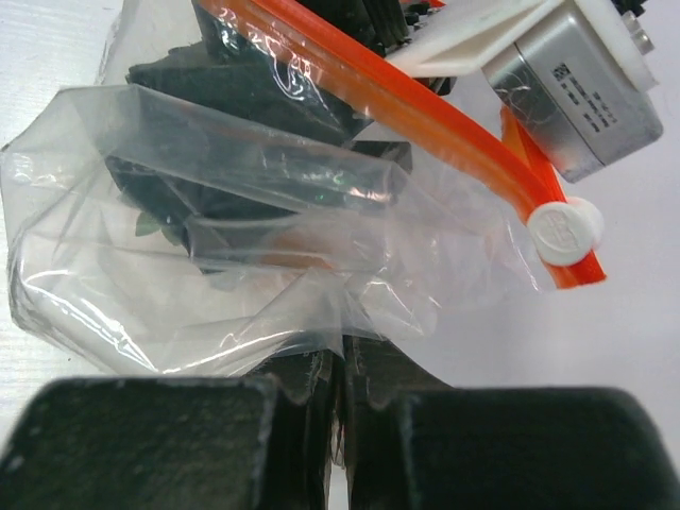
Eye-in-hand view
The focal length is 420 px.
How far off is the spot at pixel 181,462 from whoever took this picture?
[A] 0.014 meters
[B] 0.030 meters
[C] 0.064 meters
B
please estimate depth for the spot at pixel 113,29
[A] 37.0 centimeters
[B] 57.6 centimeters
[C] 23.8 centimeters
C
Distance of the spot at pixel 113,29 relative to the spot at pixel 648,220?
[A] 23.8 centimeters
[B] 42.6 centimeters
B
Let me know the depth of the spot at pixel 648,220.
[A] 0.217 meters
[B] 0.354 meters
B
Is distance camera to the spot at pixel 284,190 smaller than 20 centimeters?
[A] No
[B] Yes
B
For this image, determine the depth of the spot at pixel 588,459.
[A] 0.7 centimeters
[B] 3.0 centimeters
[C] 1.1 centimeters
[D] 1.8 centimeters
B
